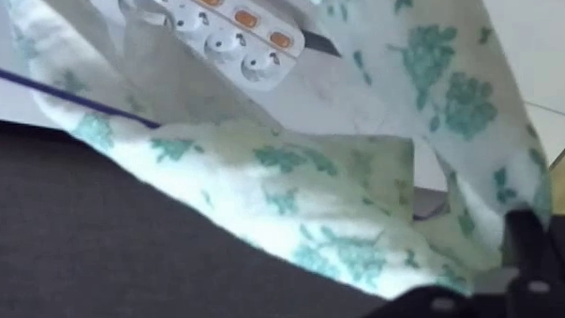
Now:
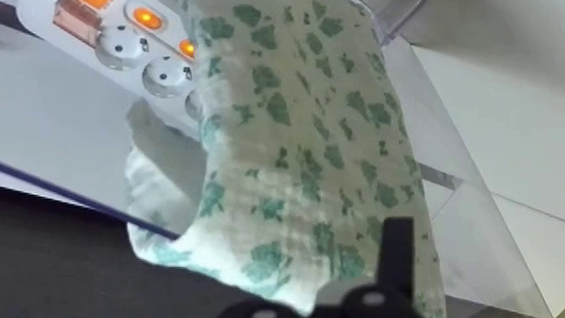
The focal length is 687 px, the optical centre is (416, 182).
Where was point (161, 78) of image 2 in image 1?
out of view
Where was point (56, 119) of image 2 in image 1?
out of view
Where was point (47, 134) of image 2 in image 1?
out of view
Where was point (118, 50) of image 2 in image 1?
out of view
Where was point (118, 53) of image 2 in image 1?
out of view
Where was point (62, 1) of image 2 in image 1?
out of view
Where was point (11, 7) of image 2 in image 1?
out of view
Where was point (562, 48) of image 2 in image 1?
out of view
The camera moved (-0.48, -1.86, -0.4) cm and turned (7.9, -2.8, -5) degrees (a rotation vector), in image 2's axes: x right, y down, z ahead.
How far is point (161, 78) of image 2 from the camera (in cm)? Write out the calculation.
In image 1: out of view, so can't triangulate
Estimated depth ≈ 56.2 cm
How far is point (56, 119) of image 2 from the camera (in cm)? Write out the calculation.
In image 1: out of view, so can't triangulate
Estimated depth ≈ 59.8 cm
